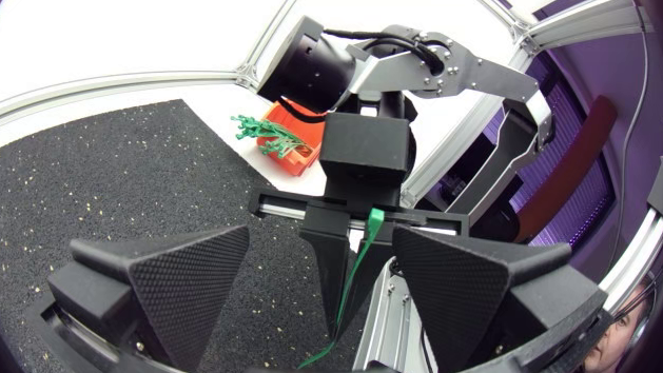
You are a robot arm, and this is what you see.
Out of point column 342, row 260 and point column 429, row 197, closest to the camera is point column 342, row 260.
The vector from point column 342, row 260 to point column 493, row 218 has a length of 1384 mm.
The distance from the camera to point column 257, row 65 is 774 mm.
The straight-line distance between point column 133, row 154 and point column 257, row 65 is 637 mm.
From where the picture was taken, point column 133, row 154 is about 281 mm away.
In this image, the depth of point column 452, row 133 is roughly 651 mm.
